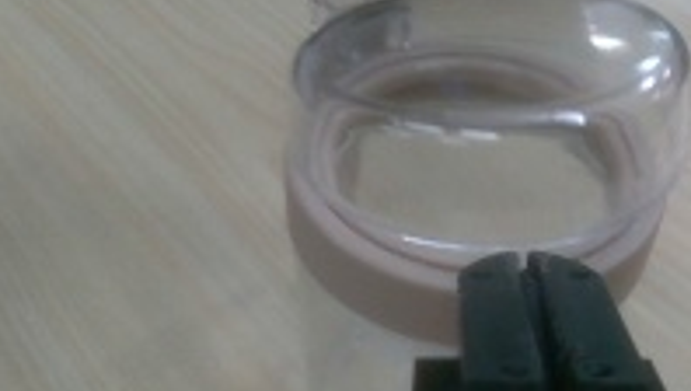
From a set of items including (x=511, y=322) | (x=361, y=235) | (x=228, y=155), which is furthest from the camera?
(x=228, y=155)

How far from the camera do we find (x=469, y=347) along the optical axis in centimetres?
8.3

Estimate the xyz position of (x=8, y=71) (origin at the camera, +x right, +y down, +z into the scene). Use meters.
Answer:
(-0.136, -0.050, 0.338)

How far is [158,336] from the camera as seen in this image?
9.35 inches

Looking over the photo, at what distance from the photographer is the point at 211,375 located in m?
0.23

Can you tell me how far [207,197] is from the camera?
282 mm

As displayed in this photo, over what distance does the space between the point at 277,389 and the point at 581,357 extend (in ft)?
0.51

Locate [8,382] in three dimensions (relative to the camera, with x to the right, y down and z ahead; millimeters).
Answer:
(-95, 54, 226)

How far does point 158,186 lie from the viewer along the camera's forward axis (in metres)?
0.29

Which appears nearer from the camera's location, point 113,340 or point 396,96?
point 396,96

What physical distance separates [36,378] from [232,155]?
10.9cm

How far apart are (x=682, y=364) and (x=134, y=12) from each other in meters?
0.28

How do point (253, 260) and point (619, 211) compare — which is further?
point (253, 260)

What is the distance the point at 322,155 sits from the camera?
0.471 feet

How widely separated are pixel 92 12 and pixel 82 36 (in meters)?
0.02

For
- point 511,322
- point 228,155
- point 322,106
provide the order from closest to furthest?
point 511,322
point 322,106
point 228,155

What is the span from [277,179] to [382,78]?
0.424 feet

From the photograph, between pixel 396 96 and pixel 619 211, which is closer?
pixel 619 211

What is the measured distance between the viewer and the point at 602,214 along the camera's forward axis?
0.463ft

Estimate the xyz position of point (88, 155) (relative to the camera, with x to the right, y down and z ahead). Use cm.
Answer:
(-9.3, -1.4, 29.9)

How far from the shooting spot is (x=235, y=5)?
0.38 m

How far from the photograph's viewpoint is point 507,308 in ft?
0.30

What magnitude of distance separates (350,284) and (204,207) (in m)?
0.15
